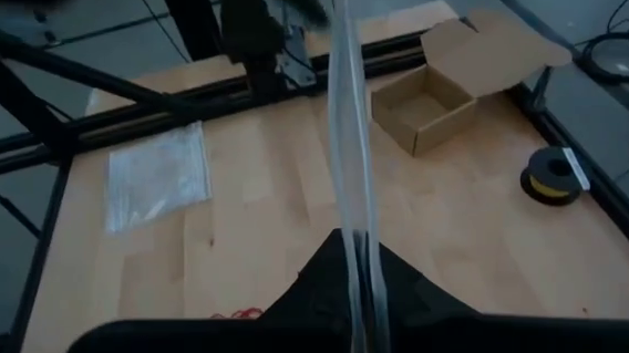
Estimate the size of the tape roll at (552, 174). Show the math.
Real size ≈ 7.2 cm
Edges: (537, 150), (566, 204)
Size in pixels = sqrt((566 - 537)^2 + (204 - 150)^2) = 61 px
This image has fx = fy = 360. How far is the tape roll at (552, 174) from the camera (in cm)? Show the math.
Distance = focal length * real size / size in pixels = 360 * 7.2 / 61 = 42.5 cm
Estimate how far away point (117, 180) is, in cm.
56.3
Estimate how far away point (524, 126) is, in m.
0.512
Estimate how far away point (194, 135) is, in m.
0.597
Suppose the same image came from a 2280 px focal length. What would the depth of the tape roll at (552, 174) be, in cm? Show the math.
Distance = focal length * real size / size in pixels = 2280 * 7.2 / 61 = 269.1 cm
